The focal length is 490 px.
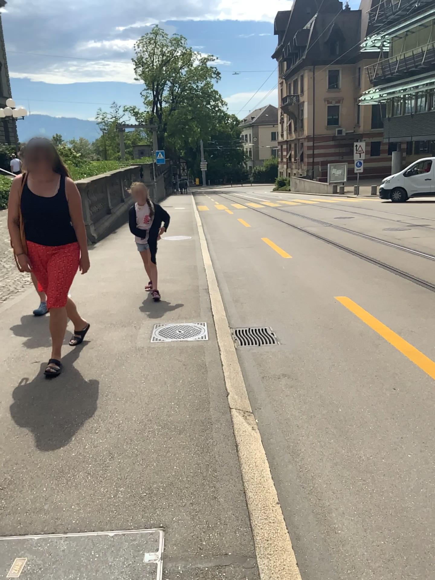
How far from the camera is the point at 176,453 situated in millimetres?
2520

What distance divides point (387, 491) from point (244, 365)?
1.76 m

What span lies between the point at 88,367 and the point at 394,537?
2419 mm

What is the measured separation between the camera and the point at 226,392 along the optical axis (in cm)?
316

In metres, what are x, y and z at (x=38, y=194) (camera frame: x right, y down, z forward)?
(-1.28, -0.64, 3.51)

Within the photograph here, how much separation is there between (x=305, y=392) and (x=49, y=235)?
217cm

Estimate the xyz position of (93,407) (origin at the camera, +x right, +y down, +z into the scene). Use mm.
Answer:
(-769, 772, 3025)

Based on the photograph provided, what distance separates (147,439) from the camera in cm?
265

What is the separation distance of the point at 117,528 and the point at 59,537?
229 mm

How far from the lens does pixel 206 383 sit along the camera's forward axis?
11.0 feet

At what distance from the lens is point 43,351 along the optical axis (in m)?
4.05

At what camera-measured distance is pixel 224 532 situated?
195 cm

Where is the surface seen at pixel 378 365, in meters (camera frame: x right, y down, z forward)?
(1.24, 0.62, 3.72)

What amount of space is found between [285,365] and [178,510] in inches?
75.0

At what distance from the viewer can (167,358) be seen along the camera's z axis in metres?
3.82

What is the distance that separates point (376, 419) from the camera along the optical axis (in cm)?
294

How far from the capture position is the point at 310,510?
7.19 ft

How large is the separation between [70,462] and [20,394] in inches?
37.7
